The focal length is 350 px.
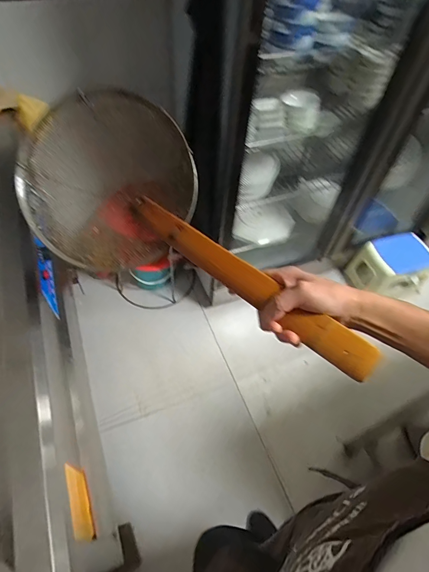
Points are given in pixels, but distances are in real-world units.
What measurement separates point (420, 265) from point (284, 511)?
3.766 ft

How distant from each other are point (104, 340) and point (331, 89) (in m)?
1.264

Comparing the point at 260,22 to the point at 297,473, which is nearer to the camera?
the point at 260,22

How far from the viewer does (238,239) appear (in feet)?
4.656

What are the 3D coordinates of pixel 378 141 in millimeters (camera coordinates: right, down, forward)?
(658, -580, 1396)

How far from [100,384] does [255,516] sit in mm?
689

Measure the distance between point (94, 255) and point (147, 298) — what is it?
1.033m

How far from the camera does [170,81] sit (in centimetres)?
115.8

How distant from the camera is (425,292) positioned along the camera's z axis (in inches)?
66.25

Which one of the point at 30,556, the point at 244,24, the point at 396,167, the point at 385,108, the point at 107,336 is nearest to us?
the point at 30,556

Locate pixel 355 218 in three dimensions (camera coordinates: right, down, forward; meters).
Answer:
(0.643, -0.310, 1.590)

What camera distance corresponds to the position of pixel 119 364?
53.66 inches

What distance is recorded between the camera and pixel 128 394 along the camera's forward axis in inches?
51.38

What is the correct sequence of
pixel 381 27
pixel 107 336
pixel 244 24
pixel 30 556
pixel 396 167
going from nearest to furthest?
pixel 30 556
pixel 244 24
pixel 381 27
pixel 107 336
pixel 396 167

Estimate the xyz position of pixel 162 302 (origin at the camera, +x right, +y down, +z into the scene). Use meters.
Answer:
(-0.228, 0.073, 1.532)

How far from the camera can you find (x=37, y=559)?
0.401 metres

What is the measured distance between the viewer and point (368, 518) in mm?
284

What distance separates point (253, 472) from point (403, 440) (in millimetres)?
506

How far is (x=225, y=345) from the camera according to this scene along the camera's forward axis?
1.430m

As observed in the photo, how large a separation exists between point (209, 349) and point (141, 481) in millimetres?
530

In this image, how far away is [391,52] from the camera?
3.164 feet

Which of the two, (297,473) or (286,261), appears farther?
(286,261)

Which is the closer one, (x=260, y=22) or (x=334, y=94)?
(x=260, y=22)
